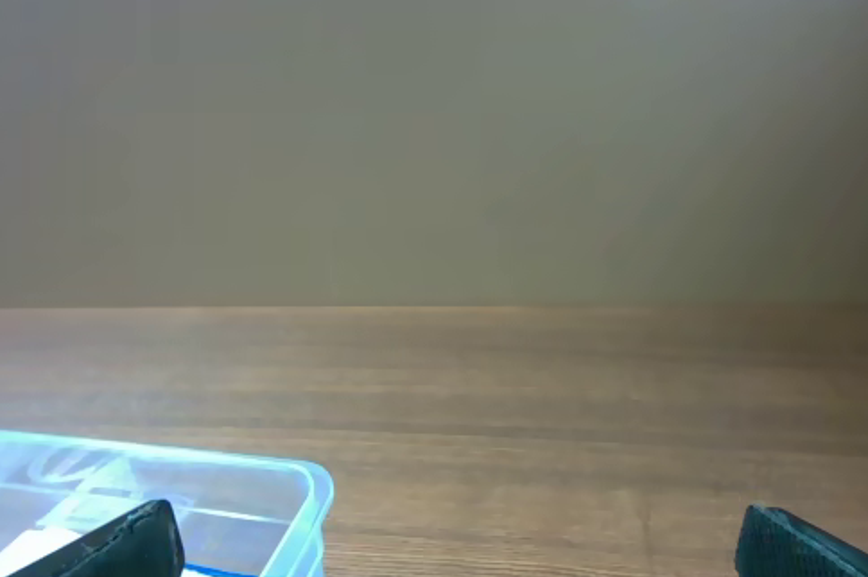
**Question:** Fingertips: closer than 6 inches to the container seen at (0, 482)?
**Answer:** no

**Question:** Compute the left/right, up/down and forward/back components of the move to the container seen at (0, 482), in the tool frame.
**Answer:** left by 10.1 inches, then down by 5.5 inches, then forward by 6.8 inches

